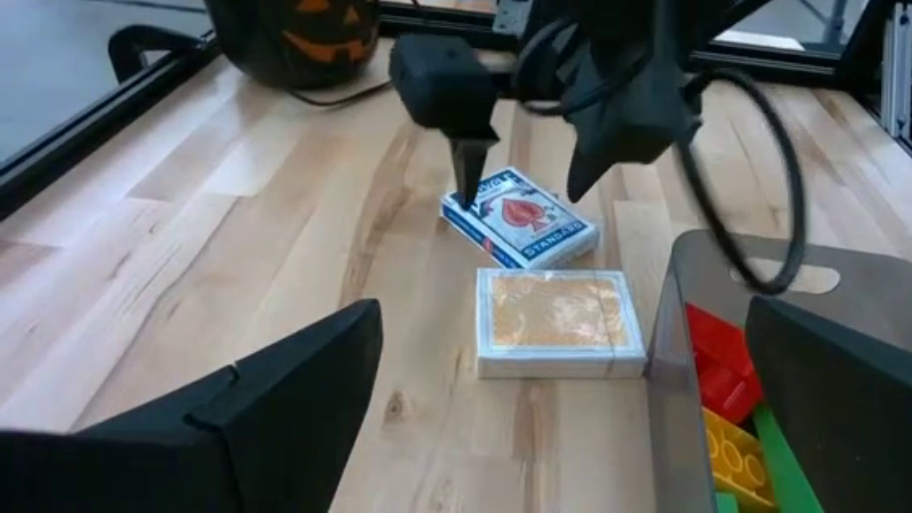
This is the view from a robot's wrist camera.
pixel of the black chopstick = Not in this picture.
